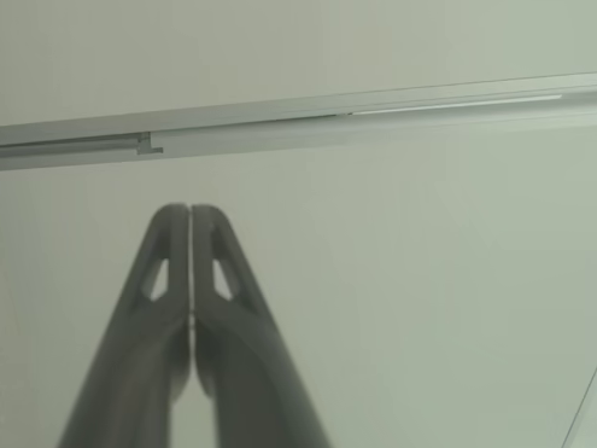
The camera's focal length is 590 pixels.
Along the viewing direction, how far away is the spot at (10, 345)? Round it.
Somewhere near 47 centimetres.
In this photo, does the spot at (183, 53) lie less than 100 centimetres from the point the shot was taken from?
Yep
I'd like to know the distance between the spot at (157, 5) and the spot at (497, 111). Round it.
Looks like 38 centimetres.
